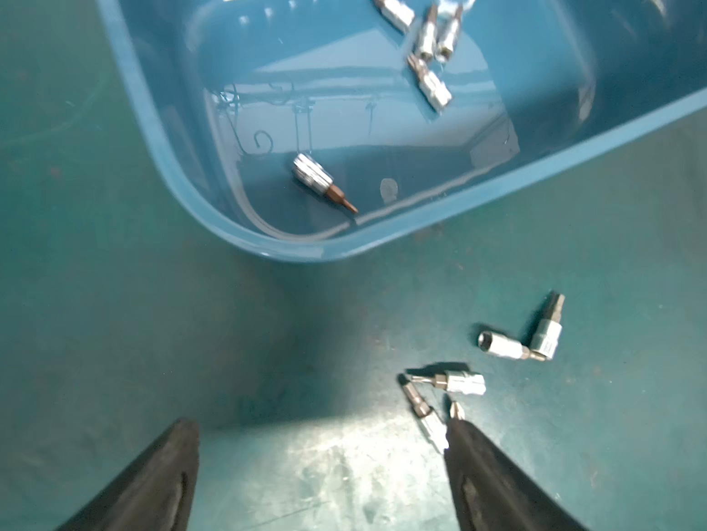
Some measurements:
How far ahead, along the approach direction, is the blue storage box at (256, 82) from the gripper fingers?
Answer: Around 12.2 centimetres
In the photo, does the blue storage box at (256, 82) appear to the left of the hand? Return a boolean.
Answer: True
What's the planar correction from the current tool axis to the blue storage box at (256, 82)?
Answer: Left 3.5 centimetres; up 9.6 centimetres
